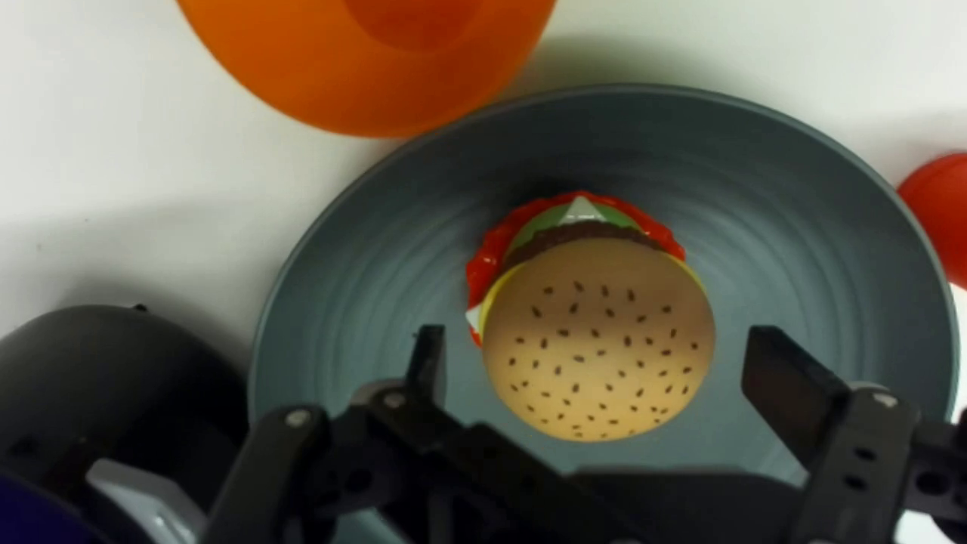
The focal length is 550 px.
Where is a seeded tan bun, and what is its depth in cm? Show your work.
Position in the image: (599, 327)
Edges: (483, 335), (713, 344)
Apparent size = sqrt((713 - 483)**2 + (344 - 335)**2) = 230 px
Actual size ~ 6.5 cm
Distance from the camera = focal length * actual size / apparent size = 550 * 6.5 / 230 = 15.5 cm
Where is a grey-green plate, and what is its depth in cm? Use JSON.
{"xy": [801, 236], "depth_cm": 19.7}
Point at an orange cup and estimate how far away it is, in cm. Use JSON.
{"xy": [371, 66], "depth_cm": 16.4}
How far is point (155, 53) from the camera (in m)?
0.185
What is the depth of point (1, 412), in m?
0.153
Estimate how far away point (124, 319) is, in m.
0.202
